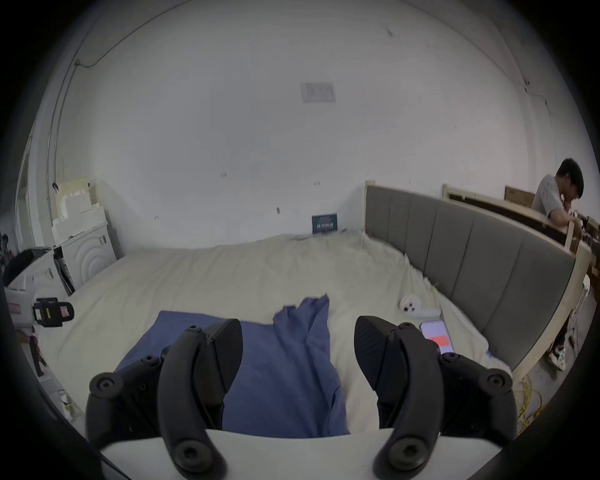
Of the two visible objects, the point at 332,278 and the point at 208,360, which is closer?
the point at 208,360

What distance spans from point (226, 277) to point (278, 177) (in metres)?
0.70

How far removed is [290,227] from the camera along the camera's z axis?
3.987 ft

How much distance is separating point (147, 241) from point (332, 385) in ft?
5.38

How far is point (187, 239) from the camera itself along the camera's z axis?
1.18 m

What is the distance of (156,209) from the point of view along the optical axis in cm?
107.4

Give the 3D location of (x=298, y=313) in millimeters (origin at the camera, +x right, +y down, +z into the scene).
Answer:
(-5, 208, 483)

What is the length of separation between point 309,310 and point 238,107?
4.021 ft

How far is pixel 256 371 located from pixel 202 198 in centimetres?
112.4

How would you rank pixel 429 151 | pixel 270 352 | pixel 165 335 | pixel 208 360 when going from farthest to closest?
pixel 429 151
pixel 165 335
pixel 270 352
pixel 208 360

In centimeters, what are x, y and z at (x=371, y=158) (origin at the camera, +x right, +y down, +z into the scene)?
(49.2, -57.0, 109.1)

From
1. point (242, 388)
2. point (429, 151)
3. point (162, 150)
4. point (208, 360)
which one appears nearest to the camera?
point (208, 360)

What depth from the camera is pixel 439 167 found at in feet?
3.70

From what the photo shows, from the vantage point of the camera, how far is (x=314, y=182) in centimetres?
112.7

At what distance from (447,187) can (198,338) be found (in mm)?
1775

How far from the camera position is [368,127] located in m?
1.01

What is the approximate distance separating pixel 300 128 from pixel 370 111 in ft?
1.71

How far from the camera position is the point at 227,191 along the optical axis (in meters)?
1.09

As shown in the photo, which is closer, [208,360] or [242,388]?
[208,360]

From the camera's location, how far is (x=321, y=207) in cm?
118.9

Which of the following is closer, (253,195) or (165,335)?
(165,335)

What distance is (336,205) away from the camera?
1191 mm

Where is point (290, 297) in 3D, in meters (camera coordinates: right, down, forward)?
(-0.034, 0.191, 0.579)
